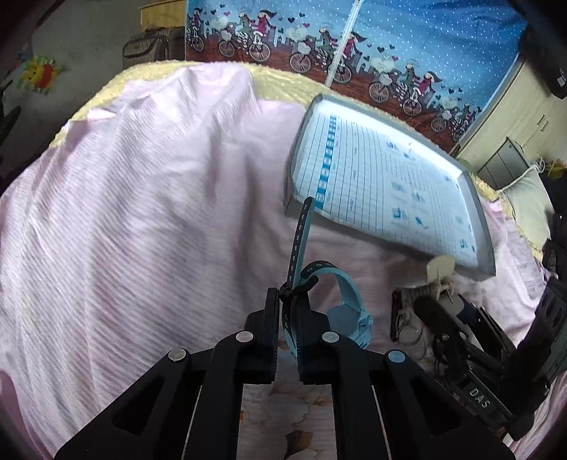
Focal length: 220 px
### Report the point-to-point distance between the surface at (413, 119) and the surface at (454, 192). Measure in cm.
Approximately 72.8 centimetres.

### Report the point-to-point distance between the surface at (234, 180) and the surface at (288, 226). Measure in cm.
Approximately 7.3 centimetres.

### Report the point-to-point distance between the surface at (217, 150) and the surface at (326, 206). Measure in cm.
Approximately 13.8 centimetres.

